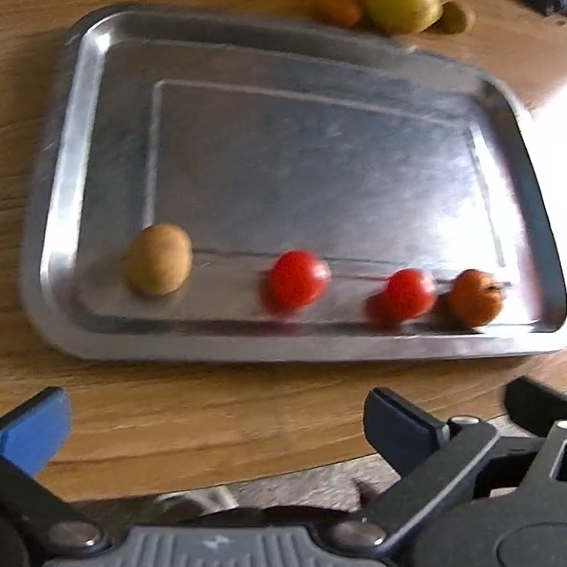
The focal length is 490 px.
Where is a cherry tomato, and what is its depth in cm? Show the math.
Pixel: (297, 278)
Edge pixels: (279, 306), (315, 255)
Span in pixels = sqrt((315 - 279)**2 + (306 - 255)**2) = 62 px
True span ~ 2.7 cm
Distance from the camera = focal length * true span / span in pixels = 490 * 2.7 / 62 = 21.3 cm
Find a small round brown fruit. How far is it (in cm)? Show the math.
Pixel: (159, 254)
Edge pixels: (158, 223), (158, 295)
Span in pixels = 295 - 223 = 72 px
True span ~ 2.9 cm
Distance from the camera = focal length * true span / span in pixels = 490 * 2.9 / 72 = 19.7 cm
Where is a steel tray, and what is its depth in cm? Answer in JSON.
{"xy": [269, 136], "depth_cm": 24.8}
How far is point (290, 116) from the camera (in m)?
0.255
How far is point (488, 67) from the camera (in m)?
0.309
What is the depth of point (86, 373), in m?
0.192
